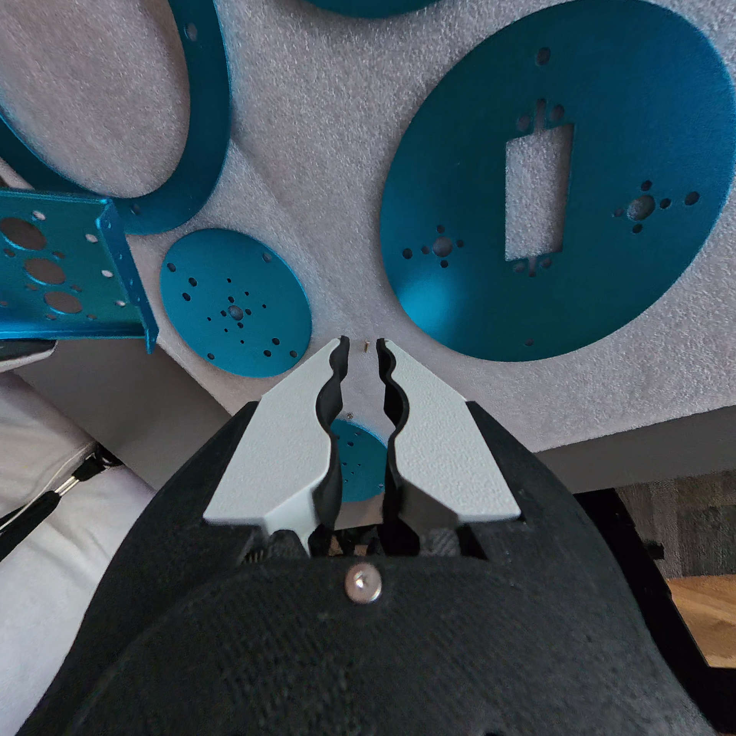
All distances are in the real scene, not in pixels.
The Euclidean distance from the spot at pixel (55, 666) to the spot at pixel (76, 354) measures 24.3 centimetres.
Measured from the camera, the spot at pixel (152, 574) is 5.5 centimetres away.
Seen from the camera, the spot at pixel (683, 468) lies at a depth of 17.6 centimetres.
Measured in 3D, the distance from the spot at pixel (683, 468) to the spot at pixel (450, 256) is 18.5 centimetres.
